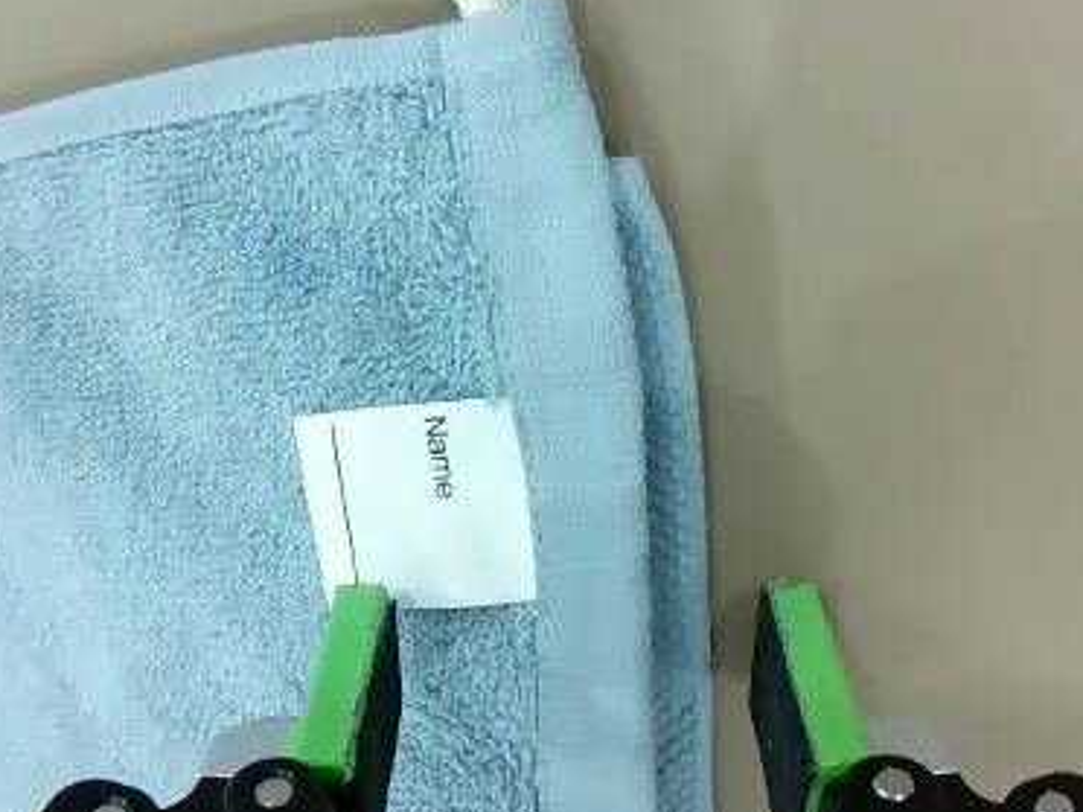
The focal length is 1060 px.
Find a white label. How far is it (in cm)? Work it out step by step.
Position in the image: (414, 490)
Opposite edges: (404, 405), (427, 607)
Size in the image = sqrt((427 - 404)^2 + (607 - 405)^2) = 203 px
Actual size: about 3.2 cm
Distance from the camera = focal length * actual size / size in the image = 1060 * 3.2 / 203 = 16.7 cm
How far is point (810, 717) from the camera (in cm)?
11.5
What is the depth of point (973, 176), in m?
0.132
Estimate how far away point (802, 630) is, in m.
0.131
